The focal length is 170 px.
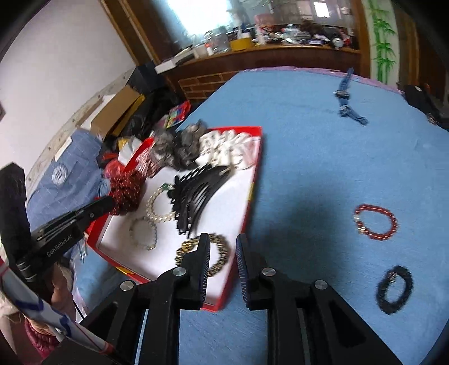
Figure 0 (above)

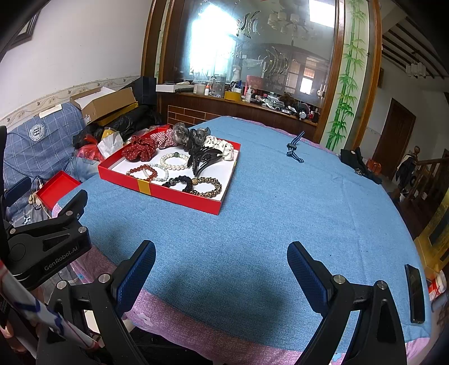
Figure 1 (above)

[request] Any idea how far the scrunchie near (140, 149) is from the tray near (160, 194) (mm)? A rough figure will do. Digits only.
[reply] 145
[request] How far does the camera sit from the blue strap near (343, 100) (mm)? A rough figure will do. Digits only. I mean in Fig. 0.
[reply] 282
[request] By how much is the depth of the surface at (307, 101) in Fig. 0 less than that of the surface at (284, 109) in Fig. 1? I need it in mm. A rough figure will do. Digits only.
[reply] 559
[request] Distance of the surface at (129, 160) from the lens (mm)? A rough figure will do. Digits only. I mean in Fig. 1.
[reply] 349
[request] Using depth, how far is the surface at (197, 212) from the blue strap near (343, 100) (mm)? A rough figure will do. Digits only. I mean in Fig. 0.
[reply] 404
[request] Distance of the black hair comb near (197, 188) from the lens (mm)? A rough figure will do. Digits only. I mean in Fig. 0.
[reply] 216
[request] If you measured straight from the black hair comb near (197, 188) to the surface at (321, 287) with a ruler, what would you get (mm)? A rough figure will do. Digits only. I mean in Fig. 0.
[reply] 180
